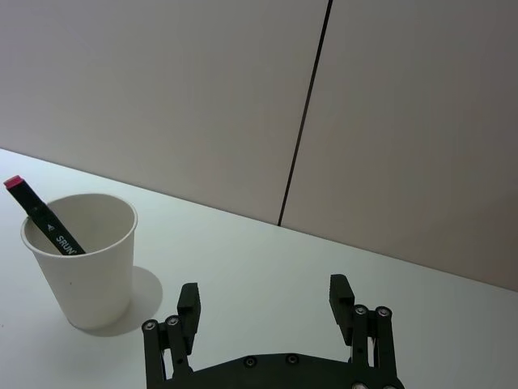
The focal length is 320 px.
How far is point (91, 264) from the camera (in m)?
0.251
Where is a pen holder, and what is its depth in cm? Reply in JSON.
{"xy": [81, 260], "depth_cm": 24.4}
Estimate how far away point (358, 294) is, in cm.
41.8
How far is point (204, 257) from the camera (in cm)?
42.2
